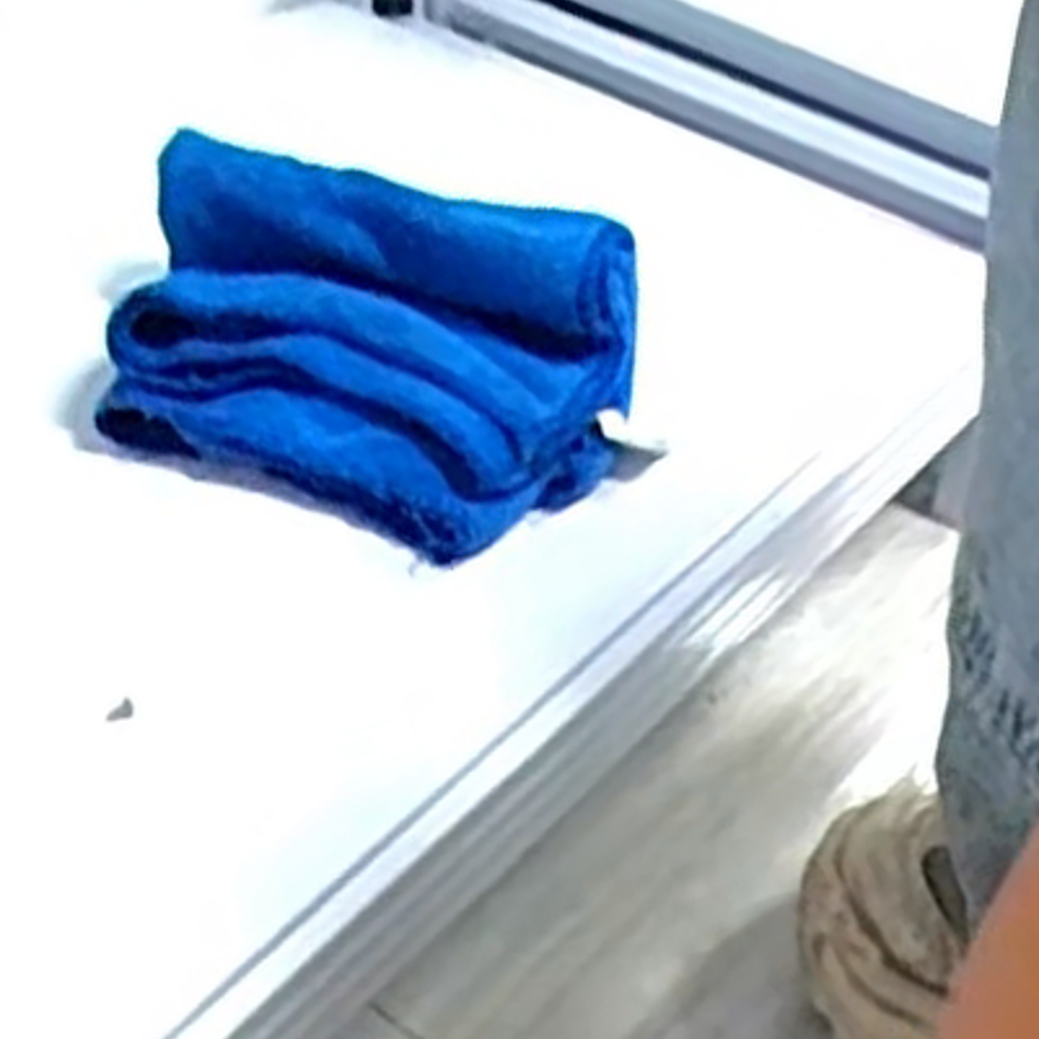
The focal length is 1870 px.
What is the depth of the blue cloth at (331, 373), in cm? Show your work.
Opposite edges: (118, 302), (626, 410)
True size ≈ 18.0 cm
Size in pixels = √((626 − 118)² + (410 − 302)²) = 519 px
Distance = focal length × true size / size in pixels = 1870 × 18.0 / 519 = 64.9 cm
